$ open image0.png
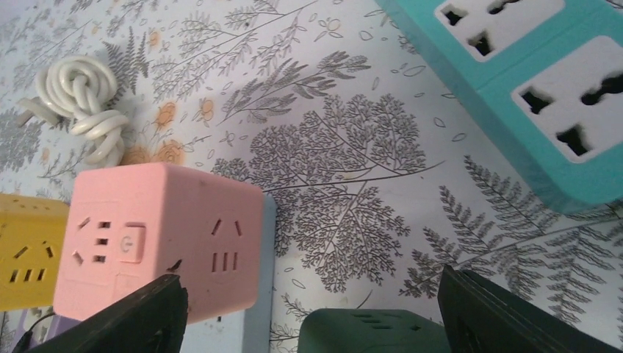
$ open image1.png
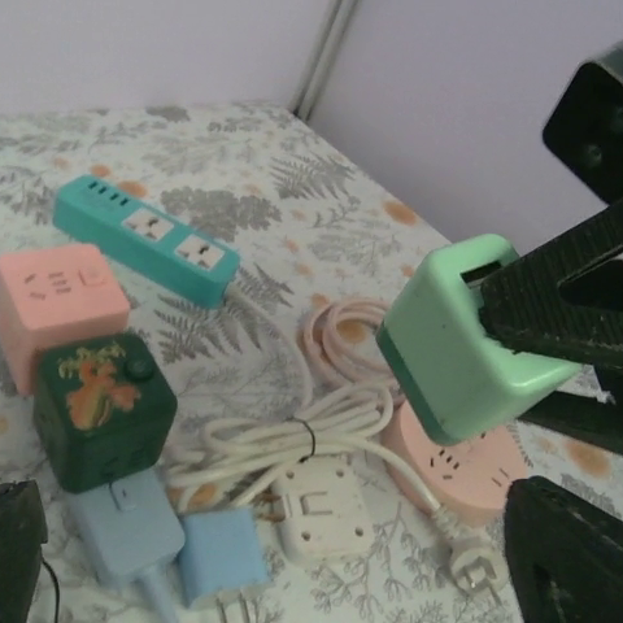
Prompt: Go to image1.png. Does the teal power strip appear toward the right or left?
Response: left

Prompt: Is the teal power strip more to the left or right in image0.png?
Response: right

